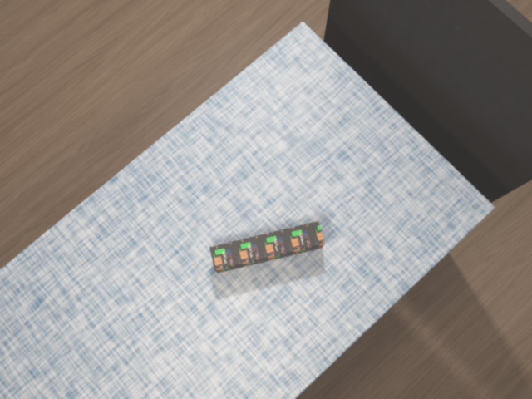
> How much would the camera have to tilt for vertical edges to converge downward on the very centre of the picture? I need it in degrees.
14°.
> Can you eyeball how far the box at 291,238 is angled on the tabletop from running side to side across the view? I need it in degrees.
13°.
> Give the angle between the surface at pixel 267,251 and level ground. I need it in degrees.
0°.
